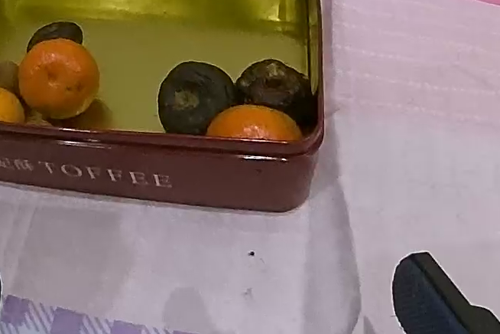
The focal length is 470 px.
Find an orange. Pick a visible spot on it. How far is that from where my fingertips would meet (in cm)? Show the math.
Where the fingertips would meet: pixel (200, 250), depth ~ 12.9 cm
Orange: pixel (56, 75), depth ~ 22.4 cm
Forward = object depth - fingertip depth = 22.4 - 12.9 = 9.5 cm
Right of the fingertips ~ -7.0 cm
Down from the fingertips ~ -5.9 cm
Distance = sqrt(forward**2 + right**2 + down**2) = sqrt(9.5**2 + (-7.0)**2 + (-5.9)**2) = 13.2 cm
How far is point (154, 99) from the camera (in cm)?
25.3
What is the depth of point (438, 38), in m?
0.269
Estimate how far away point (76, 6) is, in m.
0.309
